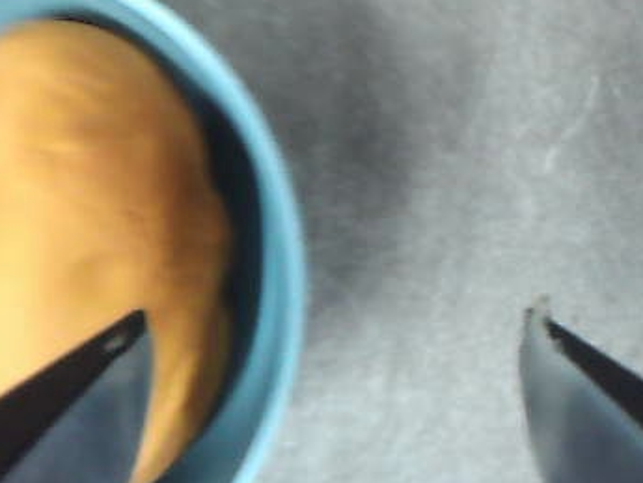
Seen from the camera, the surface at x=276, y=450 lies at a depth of 0.20 metres.
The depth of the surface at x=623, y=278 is 0.18 metres.
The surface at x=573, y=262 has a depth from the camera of 0.18 metres.
